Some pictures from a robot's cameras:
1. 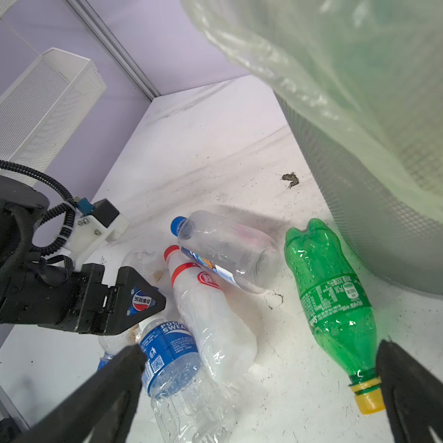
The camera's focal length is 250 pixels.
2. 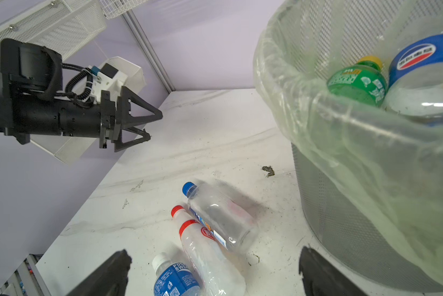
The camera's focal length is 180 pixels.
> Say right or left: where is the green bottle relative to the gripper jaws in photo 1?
Right
